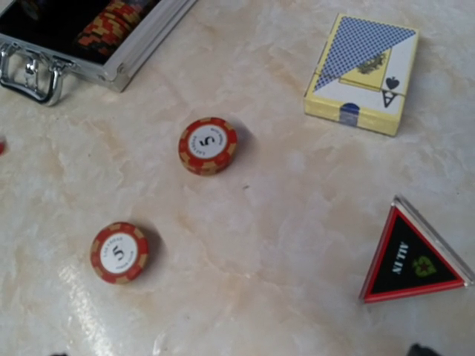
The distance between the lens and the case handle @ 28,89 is 32.6 cm.
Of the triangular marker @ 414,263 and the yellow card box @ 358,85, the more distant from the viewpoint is the yellow card box.
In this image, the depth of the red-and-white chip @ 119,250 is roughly 23.4 cm.
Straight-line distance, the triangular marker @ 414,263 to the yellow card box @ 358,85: 12.1 cm.
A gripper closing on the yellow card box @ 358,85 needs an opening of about 6.3 cm.
